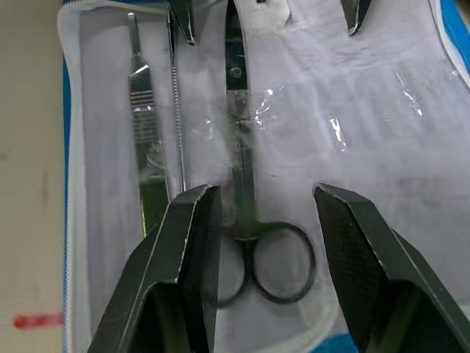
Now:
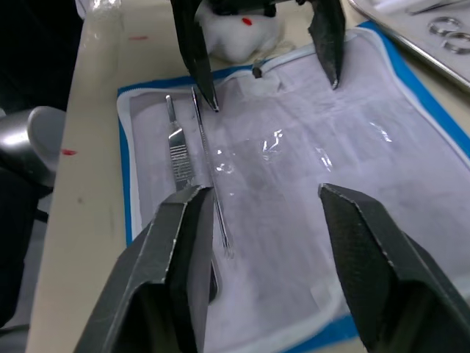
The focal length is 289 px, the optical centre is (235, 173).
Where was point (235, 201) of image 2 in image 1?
[212, 180]
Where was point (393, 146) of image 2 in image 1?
[425, 125]
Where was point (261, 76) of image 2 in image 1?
[264, 0]
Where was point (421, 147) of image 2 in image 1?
[458, 129]
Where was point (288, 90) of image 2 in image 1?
[300, 26]
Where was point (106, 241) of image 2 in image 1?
[34, 217]
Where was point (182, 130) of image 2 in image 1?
[148, 68]
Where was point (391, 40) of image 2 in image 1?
out of view
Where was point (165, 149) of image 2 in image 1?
[123, 94]
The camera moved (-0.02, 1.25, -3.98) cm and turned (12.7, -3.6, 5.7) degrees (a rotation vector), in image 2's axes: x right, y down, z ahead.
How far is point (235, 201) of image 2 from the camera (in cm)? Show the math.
Same point in image 1: (212, 180)
Lens distortion: small
Without the rotation = (212, 180) rotated by (-12.7, 3.6, -5.7) degrees = (234, 247)
Shift in y = 247 − 201 = 46 px
Pixels from centre = 247 − 173 = 74 px
Depth = (focal length × move down − pixels from centre × move ahead) / shift = (289 × 1.25 − 74 × (-3.98)) / 46 = (361.25 − (-294.52)) / 46 = 655.77 / 46 = 14.3 cm
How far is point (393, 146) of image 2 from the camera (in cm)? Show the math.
Same point in image 1: (425, 125)
Lens distortion: small
Without the rotation = (425, 125) rotated by (-12.7, 3.6, -5.7) degrees = (445, 169)
Shift in x = 445 − 393 = 52 px
Pixels from centre = 445 − 235 = 210 px
Depth = (focal length × move right − pixels from centre × move ahead) / shift = (289 × (-0.02) − 210 × (-3.98)) / 52 = (-5.78 − (-835.8)) / 52 = 830.02 / 52 = 16.0 cm
